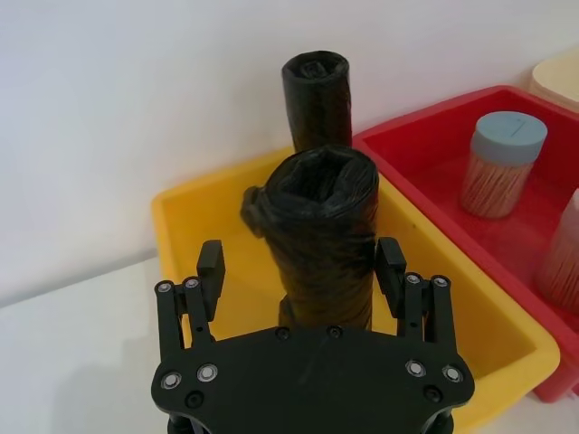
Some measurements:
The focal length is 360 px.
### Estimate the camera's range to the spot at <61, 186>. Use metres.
0.281 metres.

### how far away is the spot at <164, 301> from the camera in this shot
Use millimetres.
143 millimetres.

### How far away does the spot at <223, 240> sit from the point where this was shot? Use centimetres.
34.5 centimetres.

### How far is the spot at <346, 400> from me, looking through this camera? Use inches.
3.7 inches.

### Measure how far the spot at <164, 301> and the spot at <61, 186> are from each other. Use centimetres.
19.9 centimetres.

